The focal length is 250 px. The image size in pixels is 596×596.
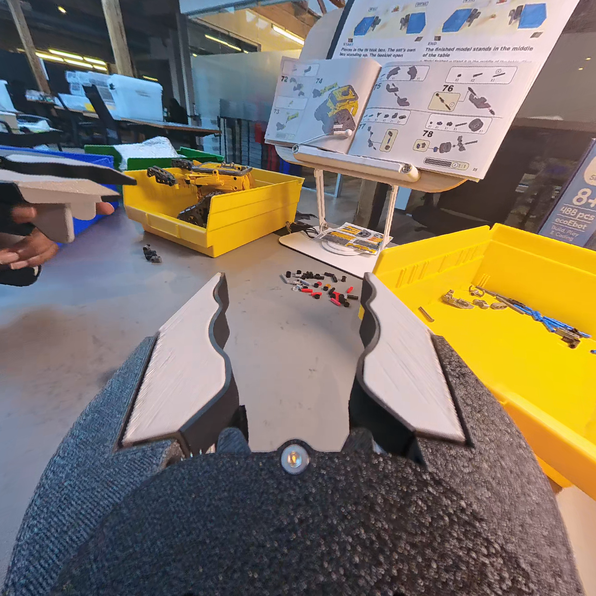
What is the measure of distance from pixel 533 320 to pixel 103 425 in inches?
18.72

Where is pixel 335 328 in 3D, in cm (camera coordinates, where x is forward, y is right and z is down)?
(30.2, 4.6, 3.7)

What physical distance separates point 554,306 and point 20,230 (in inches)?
24.69

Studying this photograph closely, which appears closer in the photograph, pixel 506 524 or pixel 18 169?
pixel 506 524

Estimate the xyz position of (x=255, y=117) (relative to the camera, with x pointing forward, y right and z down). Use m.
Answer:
(4.718, -0.794, -3.412)

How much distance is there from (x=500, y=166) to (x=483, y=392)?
7.078 feet

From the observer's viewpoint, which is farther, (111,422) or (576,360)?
(576,360)

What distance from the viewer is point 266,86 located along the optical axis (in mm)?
4343

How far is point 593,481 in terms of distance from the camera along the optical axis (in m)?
0.148

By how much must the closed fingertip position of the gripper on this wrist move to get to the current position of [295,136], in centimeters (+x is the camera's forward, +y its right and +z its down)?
(28.0, -0.4, -26.6)

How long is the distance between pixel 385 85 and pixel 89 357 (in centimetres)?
48.9

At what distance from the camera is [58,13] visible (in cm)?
468.3

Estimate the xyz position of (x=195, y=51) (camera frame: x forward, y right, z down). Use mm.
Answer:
(4990, -2041, -4909)

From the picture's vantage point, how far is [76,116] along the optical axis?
3639 millimetres

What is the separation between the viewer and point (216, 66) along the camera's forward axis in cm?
475.5

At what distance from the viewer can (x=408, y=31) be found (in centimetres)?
34.4

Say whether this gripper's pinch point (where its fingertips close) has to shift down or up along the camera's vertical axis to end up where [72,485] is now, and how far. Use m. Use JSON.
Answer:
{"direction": "down", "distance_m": 0.053}

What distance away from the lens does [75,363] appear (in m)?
0.225

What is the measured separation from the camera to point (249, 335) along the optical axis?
0.913 feet

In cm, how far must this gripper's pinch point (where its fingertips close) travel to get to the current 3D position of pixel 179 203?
49.2

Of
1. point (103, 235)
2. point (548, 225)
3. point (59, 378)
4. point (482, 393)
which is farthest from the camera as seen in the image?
point (103, 235)

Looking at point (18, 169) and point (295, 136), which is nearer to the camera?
point (18, 169)

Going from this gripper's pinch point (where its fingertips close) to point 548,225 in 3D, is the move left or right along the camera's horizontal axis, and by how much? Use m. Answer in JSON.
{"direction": "right", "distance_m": 0.391}

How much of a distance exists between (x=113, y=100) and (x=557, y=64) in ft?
16.885

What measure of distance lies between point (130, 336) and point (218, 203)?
219 mm

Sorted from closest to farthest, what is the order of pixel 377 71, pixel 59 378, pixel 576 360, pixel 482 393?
pixel 482 393 < pixel 59 378 < pixel 576 360 < pixel 377 71

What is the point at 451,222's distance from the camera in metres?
1.872
